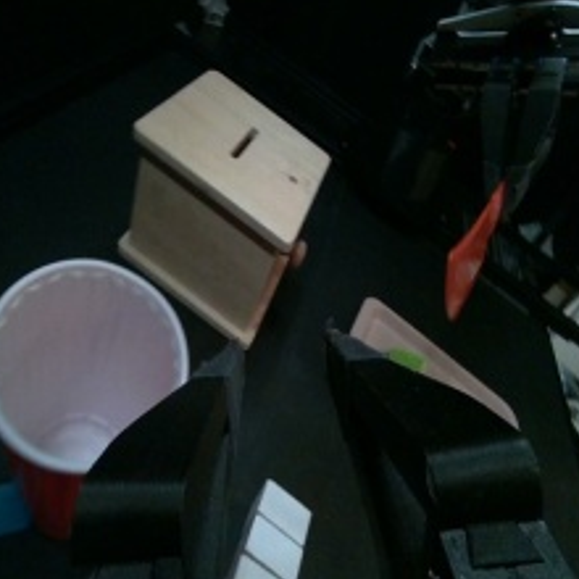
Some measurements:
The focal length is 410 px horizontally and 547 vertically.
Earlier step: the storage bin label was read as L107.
- Which of the two, the cup seen at (77, 382) or the point at (359, 167), is further from the camera? Use a full sentence.
- Seen from the camera, of the cup seen at (77, 382) and the point at (359, 167) the further one is the point at (359, 167).
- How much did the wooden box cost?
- The photo doesn't show what the box cost, so I can't tell.
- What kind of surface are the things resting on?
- They are resting on a dark, nearly black surface.
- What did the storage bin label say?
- It said L107.
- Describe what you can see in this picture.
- A light wooden box with a slot in its top stands on a dark surface, with a cup that is red outside and pale inside to its left. Black gripper fingers reach in from the bottom, with a white segmented block between them and a pale tray holding something green to the right. Another gripper at the upper right appears to hold an orange-red object.
- Could you estimate how far the point at (396, 227) is from the camera? Use a full sentence.
- Measured from the camera, the point at (396, 227) is 0.697 m away.
